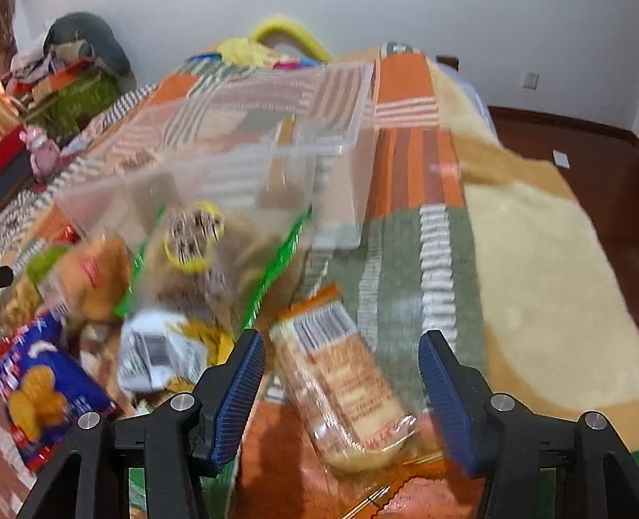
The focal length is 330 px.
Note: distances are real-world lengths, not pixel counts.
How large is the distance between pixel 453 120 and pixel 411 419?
439 mm

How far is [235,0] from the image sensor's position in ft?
3.797

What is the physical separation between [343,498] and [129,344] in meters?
0.119

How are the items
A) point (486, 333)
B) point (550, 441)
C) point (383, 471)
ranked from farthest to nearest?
point (486, 333)
point (383, 471)
point (550, 441)

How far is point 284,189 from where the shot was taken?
0.171 metres

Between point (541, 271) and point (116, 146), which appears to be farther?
point (116, 146)

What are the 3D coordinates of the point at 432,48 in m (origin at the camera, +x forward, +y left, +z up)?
(1.264, -0.513, 0.992)

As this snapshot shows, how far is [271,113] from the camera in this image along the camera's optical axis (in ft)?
0.950

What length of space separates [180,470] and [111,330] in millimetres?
170

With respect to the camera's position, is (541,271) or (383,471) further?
(541,271)

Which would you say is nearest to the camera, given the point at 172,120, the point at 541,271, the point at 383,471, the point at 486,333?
the point at 383,471

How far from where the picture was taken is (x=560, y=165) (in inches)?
46.37

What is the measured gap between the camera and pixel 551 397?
0.361 feet

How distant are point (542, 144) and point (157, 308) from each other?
173.0cm

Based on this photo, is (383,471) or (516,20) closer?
(383,471)

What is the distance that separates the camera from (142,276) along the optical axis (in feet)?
0.522

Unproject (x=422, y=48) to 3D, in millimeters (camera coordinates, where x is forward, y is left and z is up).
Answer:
(1273, -465, 989)

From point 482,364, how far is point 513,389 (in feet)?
0.061

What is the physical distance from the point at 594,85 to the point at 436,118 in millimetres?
1682

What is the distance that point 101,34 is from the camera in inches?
44.92

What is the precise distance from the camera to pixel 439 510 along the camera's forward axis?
90 millimetres

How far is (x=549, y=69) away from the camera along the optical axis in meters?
1.187

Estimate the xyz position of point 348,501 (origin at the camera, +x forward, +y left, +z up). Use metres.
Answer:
(0.101, -0.009, -0.091)
